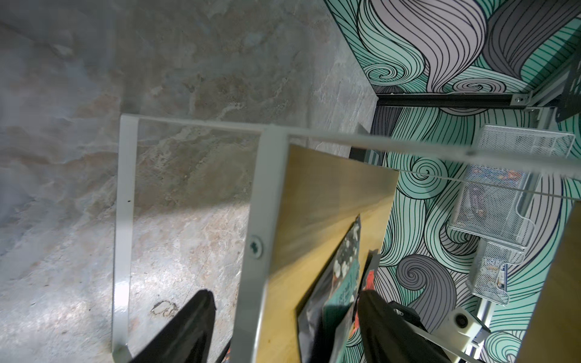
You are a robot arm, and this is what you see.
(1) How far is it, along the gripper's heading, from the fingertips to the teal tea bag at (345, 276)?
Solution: Projected onto the approach axis, the distance from the fingertips to the teal tea bag at (345, 276) comes to 40 millimeters.
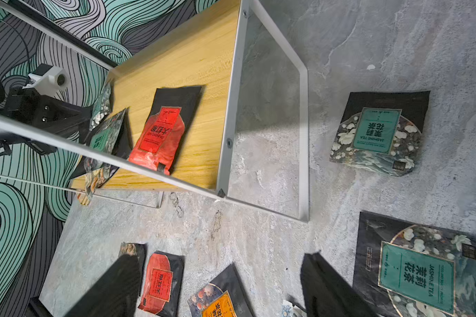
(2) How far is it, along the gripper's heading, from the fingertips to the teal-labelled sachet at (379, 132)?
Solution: Projected onto the approach axis, the distance from the fingertips to the teal-labelled sachet at (379, 132) comes to 163 millimeters.
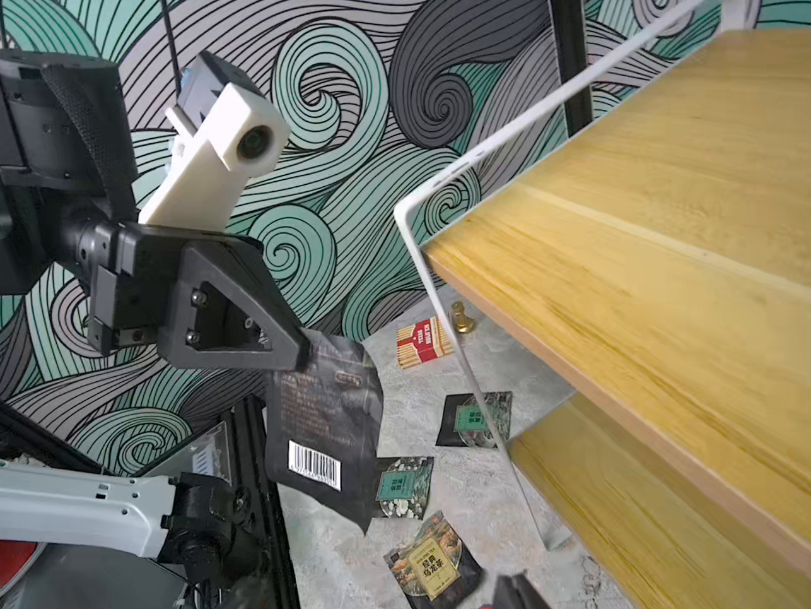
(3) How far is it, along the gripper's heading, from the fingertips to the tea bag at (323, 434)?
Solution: Projected onto the approach axis, the distance from the fingertips to the tea bag at (323, 434) comes to 119 millimeters.
